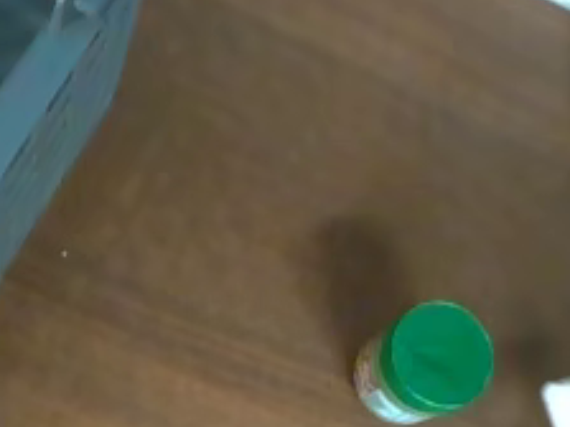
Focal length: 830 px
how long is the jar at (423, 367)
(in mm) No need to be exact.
91 mm
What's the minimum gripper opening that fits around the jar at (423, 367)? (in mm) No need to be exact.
63 mm
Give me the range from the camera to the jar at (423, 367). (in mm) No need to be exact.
499 mm
